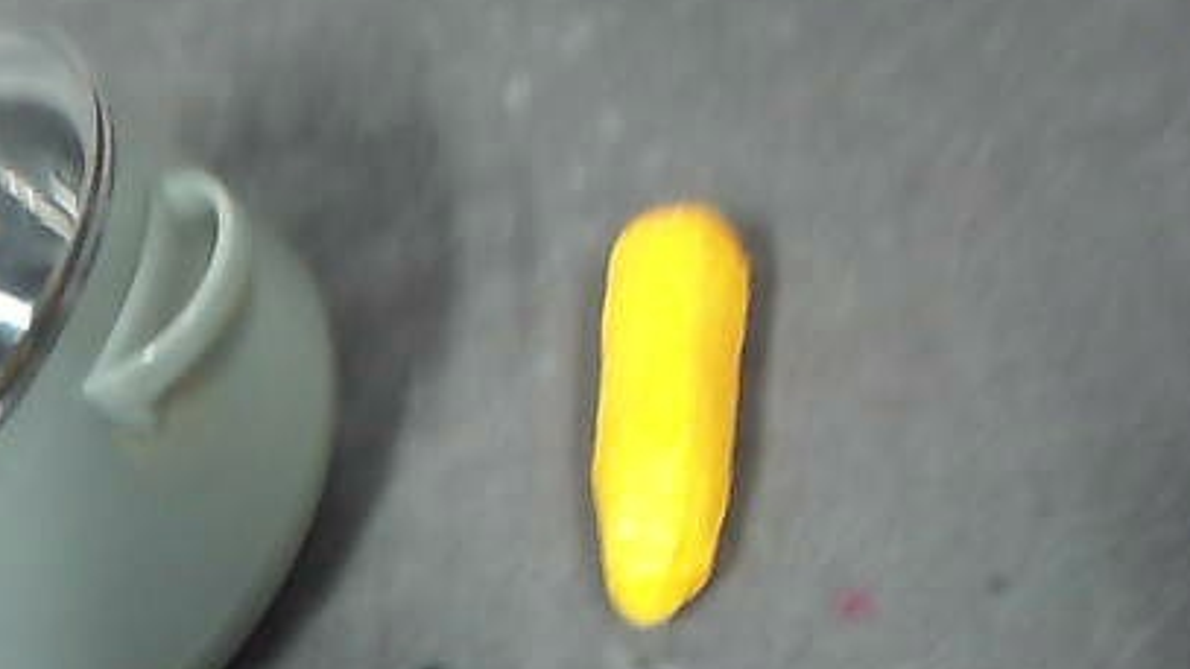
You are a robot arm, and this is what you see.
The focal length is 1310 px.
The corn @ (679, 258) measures 41 millimeters across.
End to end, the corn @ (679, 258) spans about 129 millimeters.
